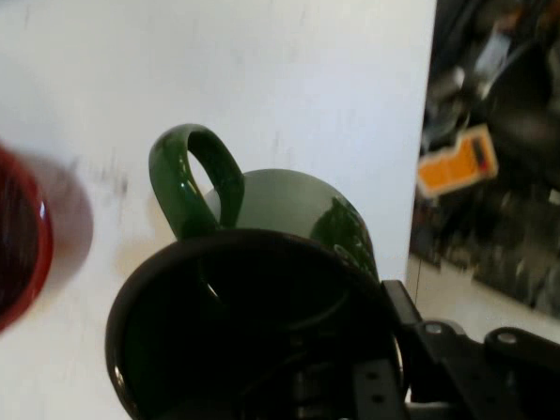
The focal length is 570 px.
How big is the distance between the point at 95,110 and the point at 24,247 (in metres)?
0.09

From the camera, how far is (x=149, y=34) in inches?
12.62

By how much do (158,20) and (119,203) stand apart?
10.5cm

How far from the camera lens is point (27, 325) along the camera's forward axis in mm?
318

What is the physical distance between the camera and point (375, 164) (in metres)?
0.33

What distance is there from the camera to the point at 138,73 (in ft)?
1.05

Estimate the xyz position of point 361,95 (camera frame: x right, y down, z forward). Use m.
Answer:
(0.047, -0.066, 0.328)

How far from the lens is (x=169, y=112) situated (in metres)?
0.32

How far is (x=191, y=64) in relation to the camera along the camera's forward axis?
0.32m

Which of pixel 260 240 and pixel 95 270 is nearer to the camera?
pixel 260 240

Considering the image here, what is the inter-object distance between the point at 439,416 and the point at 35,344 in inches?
10.65

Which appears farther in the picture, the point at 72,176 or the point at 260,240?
the point at 72,176

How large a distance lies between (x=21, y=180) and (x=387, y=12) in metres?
0.22

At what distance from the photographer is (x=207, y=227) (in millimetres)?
149

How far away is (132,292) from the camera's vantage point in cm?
15.0

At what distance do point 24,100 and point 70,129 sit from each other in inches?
1.15

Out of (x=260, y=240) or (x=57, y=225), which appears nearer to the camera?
(x=260, y=240)

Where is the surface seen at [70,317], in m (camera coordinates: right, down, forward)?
(-0.117, 0.060, 0.318)

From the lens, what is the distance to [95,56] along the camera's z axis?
0.32 metres

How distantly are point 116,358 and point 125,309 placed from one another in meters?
0.02

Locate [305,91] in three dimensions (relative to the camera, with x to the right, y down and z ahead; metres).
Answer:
(0.015, -0.068, 0.326)
